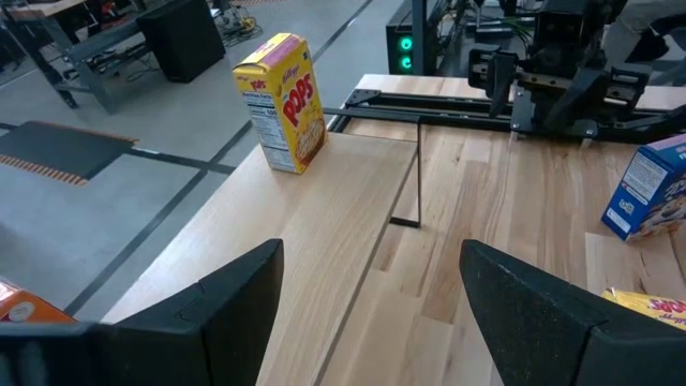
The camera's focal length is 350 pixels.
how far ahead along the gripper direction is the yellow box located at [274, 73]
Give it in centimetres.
24 cm
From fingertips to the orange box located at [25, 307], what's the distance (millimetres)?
184 mm
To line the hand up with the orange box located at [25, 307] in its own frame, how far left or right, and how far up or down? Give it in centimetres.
17 cm left, 6 cm down
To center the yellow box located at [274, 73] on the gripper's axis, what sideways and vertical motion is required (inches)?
3 in left, 2 in up
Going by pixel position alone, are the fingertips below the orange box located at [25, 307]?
no
